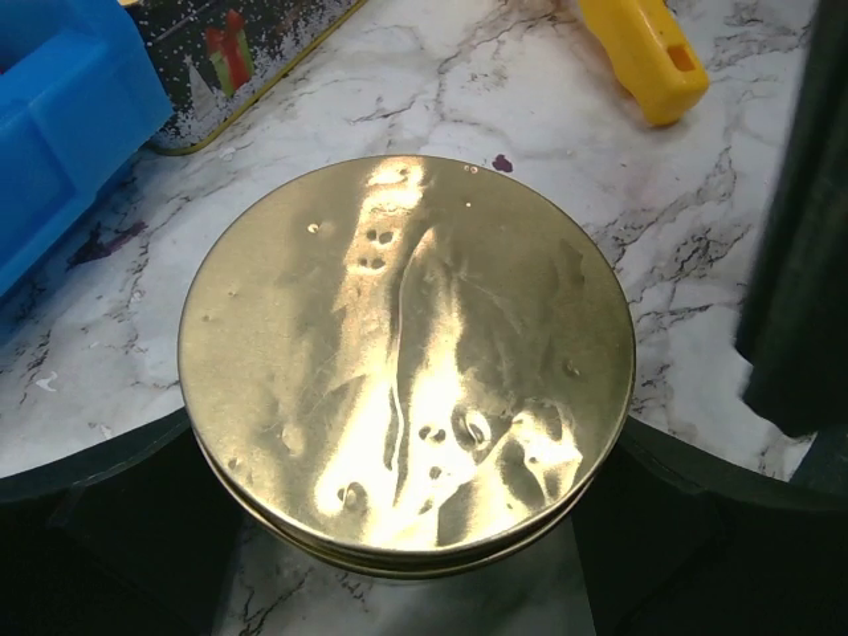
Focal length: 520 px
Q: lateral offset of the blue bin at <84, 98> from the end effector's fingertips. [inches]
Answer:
3.5 inches to the left
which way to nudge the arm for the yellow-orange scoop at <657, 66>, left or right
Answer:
Right
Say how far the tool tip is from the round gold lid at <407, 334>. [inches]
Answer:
2.4 inches
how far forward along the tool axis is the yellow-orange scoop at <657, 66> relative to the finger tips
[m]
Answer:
0.127 metres
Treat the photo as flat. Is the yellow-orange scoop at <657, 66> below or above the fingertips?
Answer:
Above
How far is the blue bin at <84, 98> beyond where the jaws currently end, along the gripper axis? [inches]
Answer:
2.3 inches
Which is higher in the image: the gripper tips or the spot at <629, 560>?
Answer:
The gripper tips
